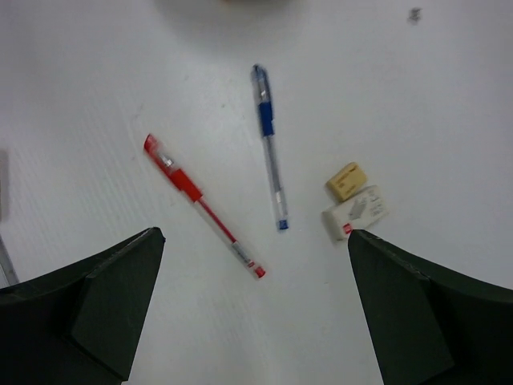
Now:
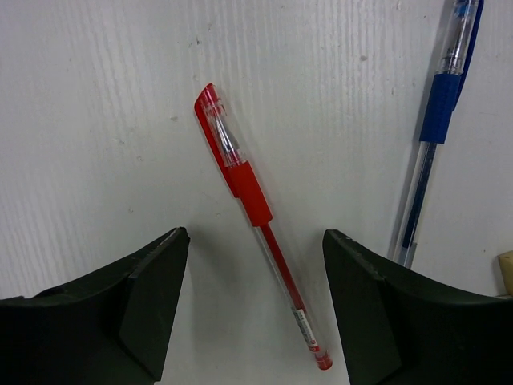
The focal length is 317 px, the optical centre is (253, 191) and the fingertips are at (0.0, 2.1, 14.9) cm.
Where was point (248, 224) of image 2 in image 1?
[190, 204]
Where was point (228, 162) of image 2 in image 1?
[170, 172]
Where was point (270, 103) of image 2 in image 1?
[184, 136]
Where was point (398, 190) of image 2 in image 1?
[263, 163]
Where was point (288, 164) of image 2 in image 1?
[202, 164]
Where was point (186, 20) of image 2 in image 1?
[127, 107]
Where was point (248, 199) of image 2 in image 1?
[186, 188]
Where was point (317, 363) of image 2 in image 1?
[255, 274]
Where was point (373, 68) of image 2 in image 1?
[229, 109]
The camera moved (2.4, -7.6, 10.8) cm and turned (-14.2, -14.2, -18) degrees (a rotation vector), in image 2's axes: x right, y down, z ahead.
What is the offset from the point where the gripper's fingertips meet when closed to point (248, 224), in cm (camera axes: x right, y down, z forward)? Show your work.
Match in image 1: (190, 204)
Lens distortion: small
Corrected for the turn = (190, 204) rotated by (14.2, 14.2, 18) degrees = (279, 118)
Disparity in y = 118 − 224 = -106 px
Pixels from centre = 118 − 191 = -73 px
Depth = (focal length × move down − pixels from centre × move ahead) / disparity = (317 × (-7.6) − (-73) × 10.8) / (-106) = (-2409.2 − (-788.4)) / (-106) = -1620.8 / (-106) = 15.3 cm
Right of the camera = (x − centre x) × depth / focal length = (248 − 253) × 15.3 / 317 = -0.2 cm
Down from the camera = (y − centre y) × depth / focal length = (224 − 191) × 15.3 / 317 = 1.6 cm
From the fingertips = (right, down, depth) − fingertips = (-0.2, 1.6, 15.3) − (0.0, 2.1, 14.9) = (-0.2, -0.5, 0.4) cm
Between the fingers? maybe
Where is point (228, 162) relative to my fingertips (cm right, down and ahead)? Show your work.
Match in image 1: (170, 172)
Lens distortion: small
Corrected for the turn = (170, 172) rotated by (14.2, 14.2, 18) degrees = (270, 80)
Disparity in y = 80 − 162 = -82 px
Pixels from centre = 80 − 191 = -111 px
Depth = (focal length × move down − pixels from centre × move ahead) / disparity = (317 × (-7.6) − (-111) × 10.8) / (-82) = (-2409.2 − (-1198.8)) / (-82) = -1210.4 / (-82) = 14.8 cm
Right of the camera = (x − centre x) × depth / focal length = (228 − 253) × 14.8 / 317 = -1.2 cm
Down from the camera = (y − centre y) × depth / focal length = (162 − 191) × 14.8 / 317 = -1.4 cm
From the fingertips = (right, down, depth) − fingertips = (-1.2, -1.4, 14.8) − (0.0, 2.1, 14.9) = (-1.2, -3.5, -0.1) cm
Between the fingers? no
